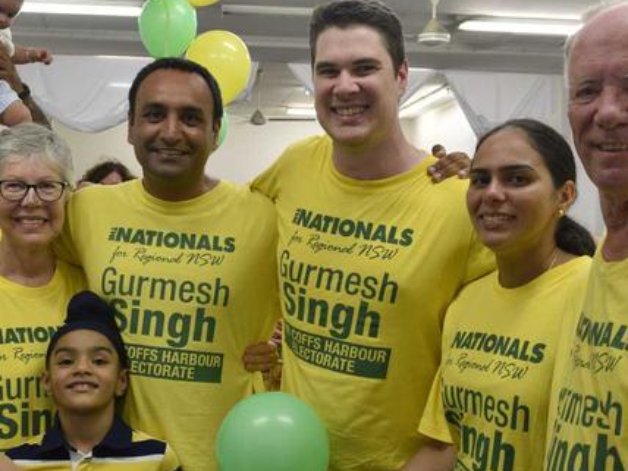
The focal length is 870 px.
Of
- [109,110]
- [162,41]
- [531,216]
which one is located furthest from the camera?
[109,110]

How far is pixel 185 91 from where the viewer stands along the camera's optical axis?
7.69 feet

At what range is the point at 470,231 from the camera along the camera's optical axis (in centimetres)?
219

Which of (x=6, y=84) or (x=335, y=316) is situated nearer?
(x=335, y=316)

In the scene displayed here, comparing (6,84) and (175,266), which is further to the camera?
(6,84)

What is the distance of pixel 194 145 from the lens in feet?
7.66

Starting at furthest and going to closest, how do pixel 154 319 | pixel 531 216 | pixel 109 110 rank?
pixel 109 110 > pixel 154 319 > pixel 531 216

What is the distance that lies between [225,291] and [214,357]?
17cm

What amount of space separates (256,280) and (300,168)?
0.35 metres

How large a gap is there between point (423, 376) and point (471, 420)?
31cm

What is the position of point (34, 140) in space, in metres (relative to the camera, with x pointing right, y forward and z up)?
(-0.75, 2.35, 0.26)

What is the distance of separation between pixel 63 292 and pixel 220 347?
455mm

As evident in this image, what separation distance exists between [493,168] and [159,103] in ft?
3.01

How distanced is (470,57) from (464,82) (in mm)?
1114

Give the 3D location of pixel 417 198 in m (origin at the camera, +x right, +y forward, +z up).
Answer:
(0.27, 2.24, 0.09)

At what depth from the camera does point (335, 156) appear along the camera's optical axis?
92.9 inches

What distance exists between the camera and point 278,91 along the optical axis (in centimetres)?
1443

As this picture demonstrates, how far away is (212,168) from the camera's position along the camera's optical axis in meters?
16.8

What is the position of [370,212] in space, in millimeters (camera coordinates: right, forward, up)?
(146, 2250, 61)

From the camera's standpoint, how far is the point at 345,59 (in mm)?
2221

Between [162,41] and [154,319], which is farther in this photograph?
[162,41]

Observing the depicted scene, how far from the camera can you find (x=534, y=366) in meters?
1.82

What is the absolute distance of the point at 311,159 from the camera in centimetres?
246
